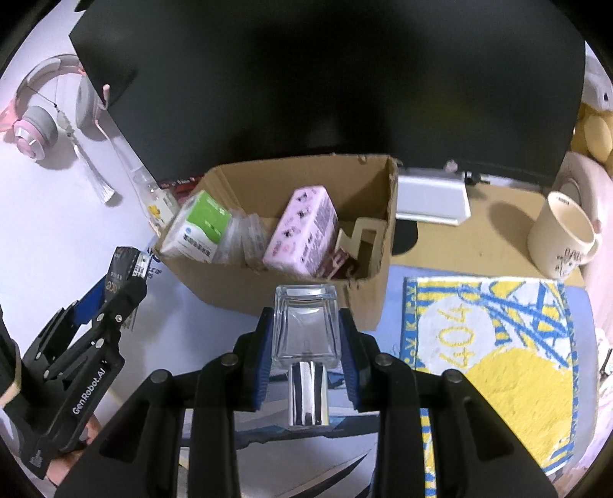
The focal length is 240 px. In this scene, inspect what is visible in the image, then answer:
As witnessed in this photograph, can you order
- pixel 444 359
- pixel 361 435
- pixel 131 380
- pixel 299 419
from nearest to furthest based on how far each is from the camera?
pixel 299 419 < pixel 361 435 < pixel 444 359 < pixel 131 380

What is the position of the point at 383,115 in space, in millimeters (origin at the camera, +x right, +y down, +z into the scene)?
(77, -136, 194)

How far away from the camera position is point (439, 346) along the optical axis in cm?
19.0

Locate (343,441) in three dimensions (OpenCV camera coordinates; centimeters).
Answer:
(3.3, 16.4, 15.7)

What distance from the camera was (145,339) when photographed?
26.3 cm

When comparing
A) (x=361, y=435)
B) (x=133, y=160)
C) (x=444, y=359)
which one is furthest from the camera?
(x=133, y=160)

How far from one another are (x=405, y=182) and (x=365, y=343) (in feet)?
0.767

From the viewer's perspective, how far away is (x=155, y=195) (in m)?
0.357

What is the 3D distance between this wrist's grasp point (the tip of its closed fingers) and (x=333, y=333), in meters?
0.018

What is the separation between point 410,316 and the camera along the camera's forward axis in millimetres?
218

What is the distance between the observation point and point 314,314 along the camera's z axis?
4.77 inches

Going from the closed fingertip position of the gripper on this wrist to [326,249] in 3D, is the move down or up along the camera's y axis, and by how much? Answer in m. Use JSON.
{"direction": "up", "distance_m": 0.042}

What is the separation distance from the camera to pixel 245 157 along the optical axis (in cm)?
27.4

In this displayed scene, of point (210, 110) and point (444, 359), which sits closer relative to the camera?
point (444, 359)

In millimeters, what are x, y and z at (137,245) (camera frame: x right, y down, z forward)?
(-363, -20, 417)

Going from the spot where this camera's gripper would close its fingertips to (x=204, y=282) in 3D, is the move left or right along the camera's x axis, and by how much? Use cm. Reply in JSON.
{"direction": "left", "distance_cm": 9.9}

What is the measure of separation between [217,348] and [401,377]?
0.754 ft

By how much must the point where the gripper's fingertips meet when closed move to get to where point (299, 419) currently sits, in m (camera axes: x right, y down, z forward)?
(-0.004, 0.044, -0.034)

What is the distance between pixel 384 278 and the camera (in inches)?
6.78

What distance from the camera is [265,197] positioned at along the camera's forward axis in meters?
0.317

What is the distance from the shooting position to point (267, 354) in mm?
93

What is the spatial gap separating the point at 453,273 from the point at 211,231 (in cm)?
27.6

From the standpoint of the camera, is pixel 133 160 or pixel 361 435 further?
pixel 133 160

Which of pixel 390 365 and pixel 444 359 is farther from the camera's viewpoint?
pixel 444 359

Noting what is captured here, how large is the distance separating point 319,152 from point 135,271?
219 mm

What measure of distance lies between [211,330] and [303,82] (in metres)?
0.287

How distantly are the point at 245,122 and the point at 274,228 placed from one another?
0.514 feet
